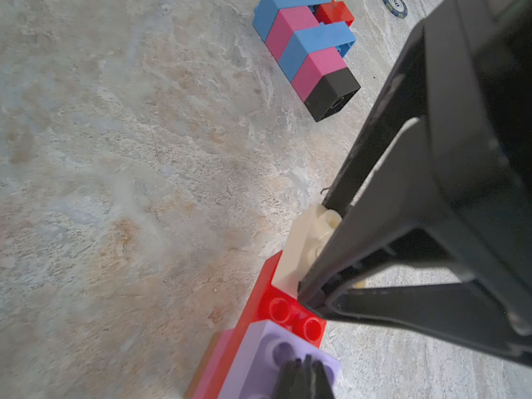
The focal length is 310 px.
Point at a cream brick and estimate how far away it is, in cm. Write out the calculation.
Pixel: (306, 238)
Edge pixels: (278, 288), (325, 208)
Apparent size = sqrt((325 - 278)**2 + (288 - 208)**2) = 93 px
True size ~ 3.6 cm
Depth = focal length * true size / apparent size = 310 * 3.6 / 93 = 12.0 cm
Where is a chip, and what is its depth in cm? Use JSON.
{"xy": [394, 3], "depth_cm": 41.4}
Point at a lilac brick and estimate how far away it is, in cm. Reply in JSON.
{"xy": [254, 367], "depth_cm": 10.0}
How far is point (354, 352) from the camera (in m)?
0.205
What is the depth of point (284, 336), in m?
0.104
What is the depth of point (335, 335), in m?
0.203
